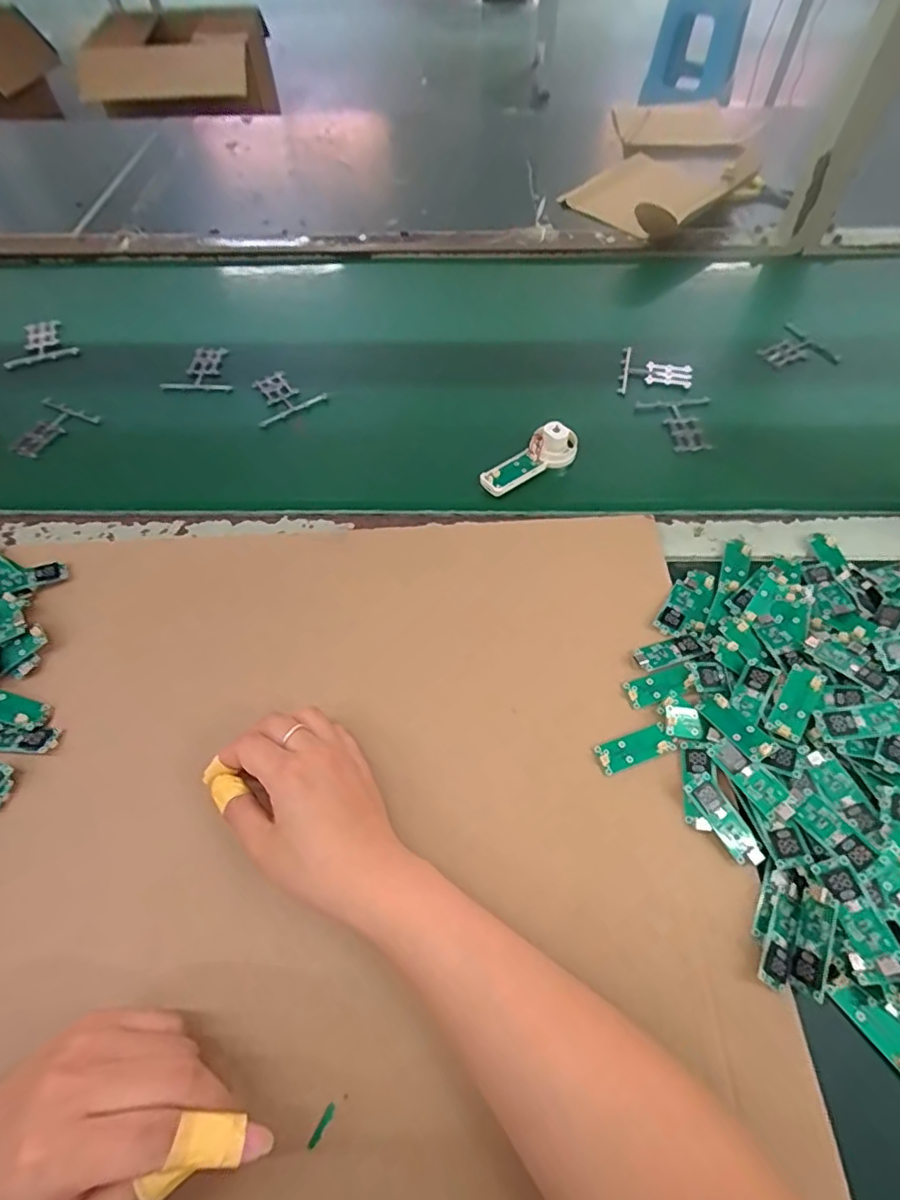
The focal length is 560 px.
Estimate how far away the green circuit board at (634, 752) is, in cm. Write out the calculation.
Opposite edges: (598, 764), (670, 737)
Actual size: about 4.8 cm
Size in pixels = sqrt((670 - 598)^2 + (764 - 737)^2) = 77 px
Depth = focal length * actual size / size in pixels = 560 * 4.8 / 77 = 34.9 cm
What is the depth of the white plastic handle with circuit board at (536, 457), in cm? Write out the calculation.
Opposite edges: (491, 496), (572, 431)
Actual size: about 8.9 cm
Size in pixels = sqrt((572 - 491)^2 + (496 - 431)^2) = 104 px
Depth = focal length * actual size / size in pixels = 560 * 8.9 / 104 = 47.9 cm
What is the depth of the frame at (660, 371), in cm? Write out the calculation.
Opposite edges: (620, 371), (694, 372)
Actual size: about 7.2 cm
Size in pixels = sqrt((694 - 620)^2 + (372 - 371)^2) = 74 px
Depth = focal length * actual size / size in pixels = 560 * 7.2 / 74 = 54.5 cm
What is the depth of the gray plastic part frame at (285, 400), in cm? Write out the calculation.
Opposite edges: (258, 425), (328, 395)
Actual size: about 7.3 cm
Size in pixels = sqrt((328 - 258)^2 + (425 - 395)^2) = 76 px
Depth = focal length * actual size / size in pixels = 560 * 7.3 / 76 = 53.8 cm
